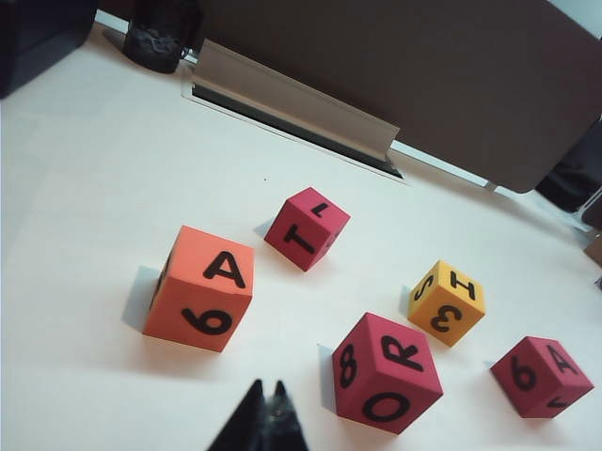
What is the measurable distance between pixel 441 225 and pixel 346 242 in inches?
9.56

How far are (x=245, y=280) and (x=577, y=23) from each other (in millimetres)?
811

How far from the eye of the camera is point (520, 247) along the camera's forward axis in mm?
748

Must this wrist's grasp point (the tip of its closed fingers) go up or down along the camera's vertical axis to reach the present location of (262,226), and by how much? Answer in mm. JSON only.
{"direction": "up", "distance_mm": 38}

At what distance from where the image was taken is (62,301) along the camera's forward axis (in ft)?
0.828

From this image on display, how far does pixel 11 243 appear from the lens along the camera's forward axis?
0.267 metres

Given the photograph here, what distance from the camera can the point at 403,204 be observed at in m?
0.647

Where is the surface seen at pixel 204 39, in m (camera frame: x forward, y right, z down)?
(0.642, -0.156, -0.280)

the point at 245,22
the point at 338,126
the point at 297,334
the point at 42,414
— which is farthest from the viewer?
the point at 338,126

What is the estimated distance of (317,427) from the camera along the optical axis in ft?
0.873

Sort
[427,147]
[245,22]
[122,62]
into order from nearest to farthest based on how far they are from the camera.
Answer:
[122,62] < [245,22] < [427,147]

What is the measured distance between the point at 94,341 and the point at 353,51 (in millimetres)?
619

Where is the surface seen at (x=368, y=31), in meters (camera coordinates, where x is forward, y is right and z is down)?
(0.695, 0.096, -0.317)

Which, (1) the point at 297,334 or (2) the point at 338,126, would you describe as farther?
(2) the point at 338,126

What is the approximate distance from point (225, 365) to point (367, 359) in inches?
3.53

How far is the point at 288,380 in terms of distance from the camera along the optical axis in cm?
28.5

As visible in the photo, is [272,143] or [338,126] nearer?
[272,143]

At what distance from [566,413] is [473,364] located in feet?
0.347

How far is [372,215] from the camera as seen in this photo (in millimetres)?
560

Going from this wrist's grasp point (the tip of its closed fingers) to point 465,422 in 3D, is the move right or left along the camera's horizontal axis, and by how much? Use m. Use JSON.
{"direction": "right", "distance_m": 0.130}

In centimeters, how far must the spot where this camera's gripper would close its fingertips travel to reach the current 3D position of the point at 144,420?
15.9

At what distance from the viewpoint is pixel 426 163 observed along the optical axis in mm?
896

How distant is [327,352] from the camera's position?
12.67 inches

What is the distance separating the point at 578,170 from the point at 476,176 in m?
0.482

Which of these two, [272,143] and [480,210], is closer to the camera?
[272,143]

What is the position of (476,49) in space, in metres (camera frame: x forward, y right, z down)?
(0.747, 0.291, -0.309)

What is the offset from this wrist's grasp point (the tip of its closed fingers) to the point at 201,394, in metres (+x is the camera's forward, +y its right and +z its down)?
(0.152, -0.053, 0.059)
